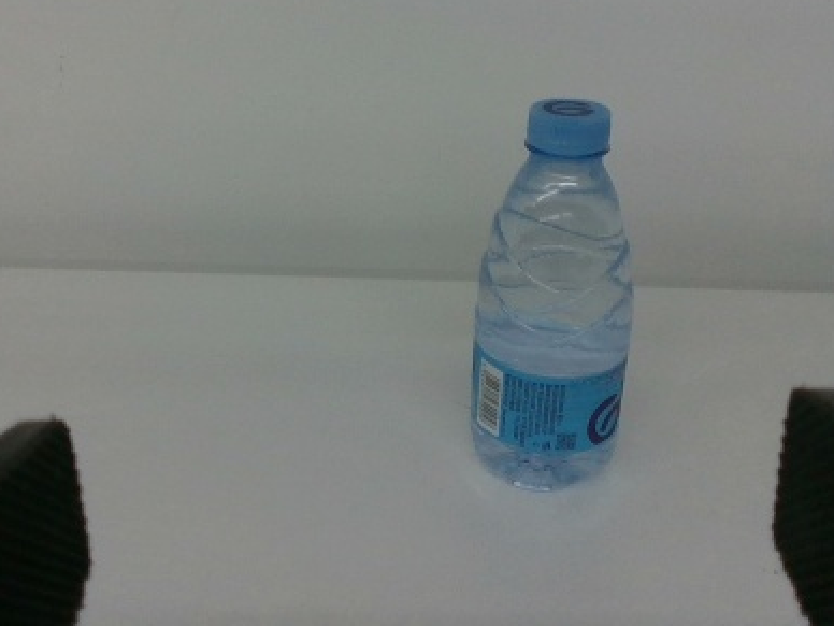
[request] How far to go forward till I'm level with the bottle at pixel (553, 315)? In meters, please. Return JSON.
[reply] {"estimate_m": 0.238}
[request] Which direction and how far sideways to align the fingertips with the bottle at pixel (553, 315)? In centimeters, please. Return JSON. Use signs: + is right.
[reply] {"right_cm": 5.4}
